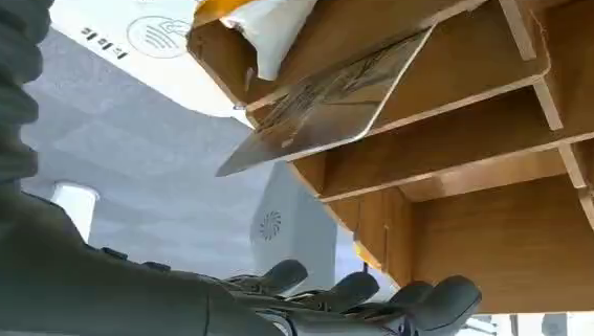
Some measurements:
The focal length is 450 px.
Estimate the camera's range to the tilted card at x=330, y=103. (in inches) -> 4.9
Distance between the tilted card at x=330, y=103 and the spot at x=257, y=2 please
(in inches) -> 2.0
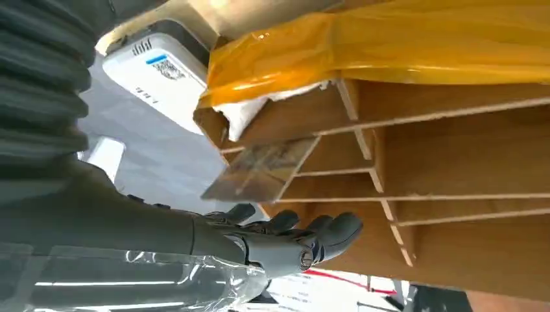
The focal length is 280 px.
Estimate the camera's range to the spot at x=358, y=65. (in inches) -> 4.8
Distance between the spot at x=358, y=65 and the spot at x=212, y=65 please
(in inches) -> 4.3
